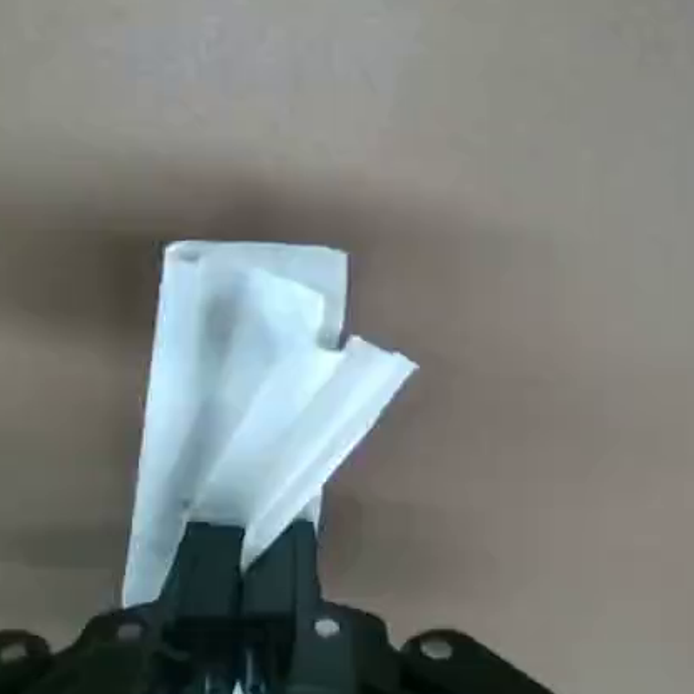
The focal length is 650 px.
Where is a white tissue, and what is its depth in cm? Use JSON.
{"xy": [258, 407], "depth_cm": 14.5}
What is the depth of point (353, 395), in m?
0.141
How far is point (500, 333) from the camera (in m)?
0.159
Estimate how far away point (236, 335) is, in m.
0.146
